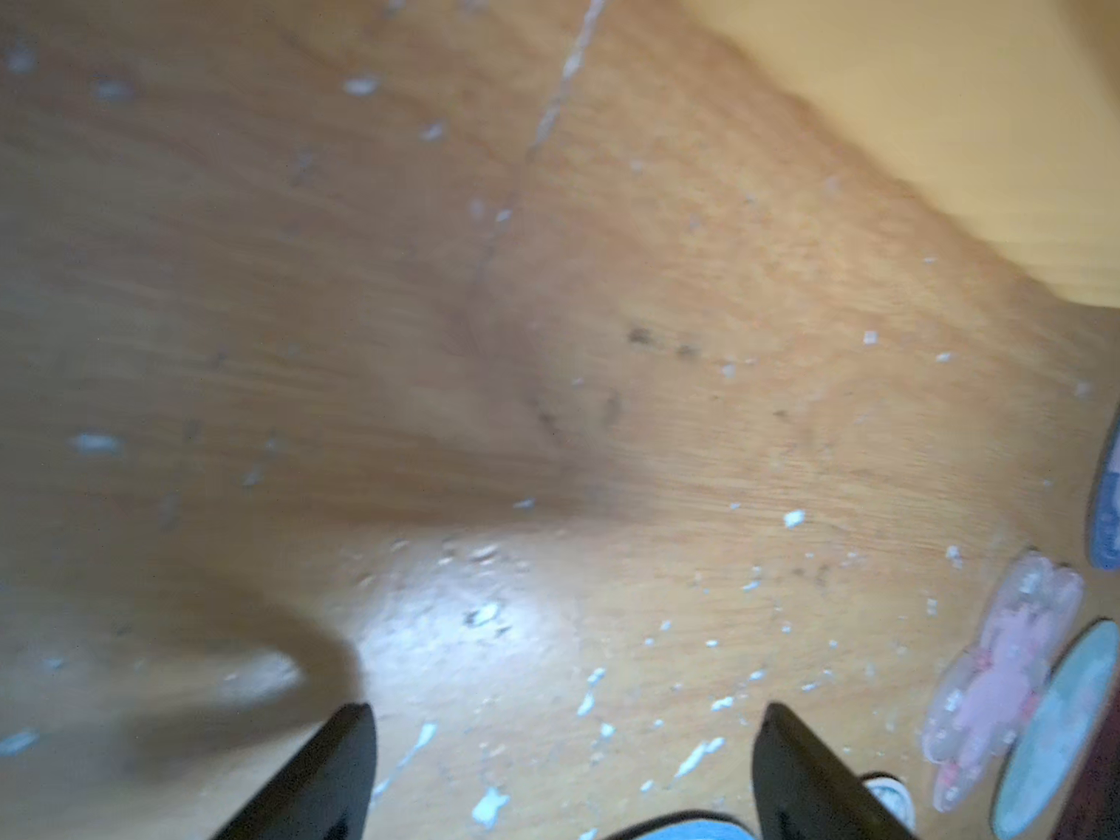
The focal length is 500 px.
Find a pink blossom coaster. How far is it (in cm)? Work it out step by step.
Position in the image: (991, 685)
Edges: (936, 779), (1067, 568)
Apparent size = √((1067 − 936)² + (779 − 568)²) = 248 px
Actual size ≈ 14.4 cm
Depth = focal length × actual size ÷ apparent size = 500 × 14.4 ÷ 248 = 29.0 cm
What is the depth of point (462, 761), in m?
0.119
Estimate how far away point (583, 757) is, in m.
0.139
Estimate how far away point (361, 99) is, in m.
0.077
